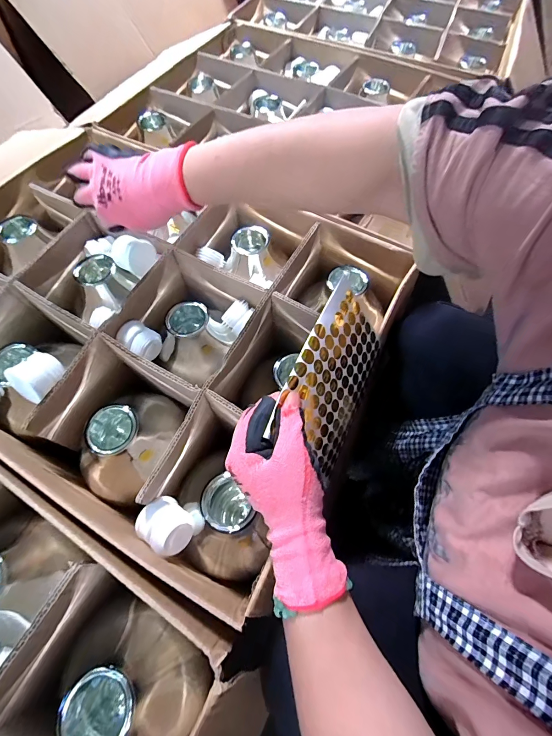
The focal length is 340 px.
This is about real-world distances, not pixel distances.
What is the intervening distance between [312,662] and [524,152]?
1.096 feet

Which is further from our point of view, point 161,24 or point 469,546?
point 161,24

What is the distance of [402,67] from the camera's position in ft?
2.13

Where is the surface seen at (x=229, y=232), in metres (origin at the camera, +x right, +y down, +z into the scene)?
(-0.065, -0.189, 0.473)

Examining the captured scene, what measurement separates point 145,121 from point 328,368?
0.58 meters

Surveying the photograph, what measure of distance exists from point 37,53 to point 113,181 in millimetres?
722

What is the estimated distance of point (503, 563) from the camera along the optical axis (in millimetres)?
238

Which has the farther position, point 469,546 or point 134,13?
point 134,13

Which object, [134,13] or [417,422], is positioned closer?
[417,422]

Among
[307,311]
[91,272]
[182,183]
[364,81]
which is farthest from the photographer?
[364,81]

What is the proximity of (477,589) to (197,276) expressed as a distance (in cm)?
43.0

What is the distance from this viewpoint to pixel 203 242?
526 millimetres

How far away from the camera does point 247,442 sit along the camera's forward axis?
0.25 m

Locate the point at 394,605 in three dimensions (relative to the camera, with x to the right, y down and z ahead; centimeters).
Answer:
(11.9, 23.7, 33.8)

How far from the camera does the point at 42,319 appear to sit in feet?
1.49

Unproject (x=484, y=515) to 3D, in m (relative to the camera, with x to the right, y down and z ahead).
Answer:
(0.157, 0.111, 0.256)

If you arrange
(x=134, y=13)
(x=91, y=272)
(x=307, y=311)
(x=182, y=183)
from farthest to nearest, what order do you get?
(x=134, y=13), (x=91, y=272), (x=307, y=311), (x=182, y=183)

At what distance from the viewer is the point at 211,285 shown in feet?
1.50

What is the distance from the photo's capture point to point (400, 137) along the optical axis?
0.758 feet

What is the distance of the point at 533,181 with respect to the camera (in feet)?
0.61

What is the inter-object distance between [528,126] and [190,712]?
497 millimetres

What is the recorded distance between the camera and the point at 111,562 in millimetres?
281

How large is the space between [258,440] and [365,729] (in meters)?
0.19
